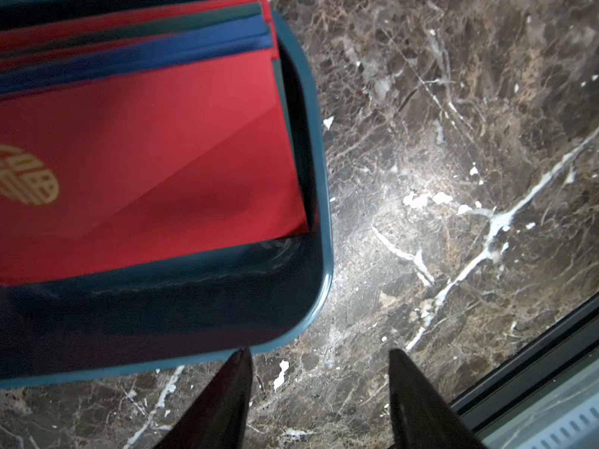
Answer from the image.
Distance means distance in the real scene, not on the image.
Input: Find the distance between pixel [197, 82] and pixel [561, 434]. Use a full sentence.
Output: Going straight from pixel [197, 82] to pixel [561, 434] covers 0.424 meters.
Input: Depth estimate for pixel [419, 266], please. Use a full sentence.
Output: The estimated depth of pixel [419, 266] from the camera is 0.202 meters.
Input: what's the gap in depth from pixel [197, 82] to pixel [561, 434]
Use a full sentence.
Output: The range offset of pixel [561, 434] beyond pixel [197, 82] is 0.147 meters.
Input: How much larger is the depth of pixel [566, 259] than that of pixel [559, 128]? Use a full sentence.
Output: Compared with pixel [559, 128], pixel [566, 259] is farther from the lens by 0.028 meters.
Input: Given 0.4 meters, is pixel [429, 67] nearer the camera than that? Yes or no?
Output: Yes
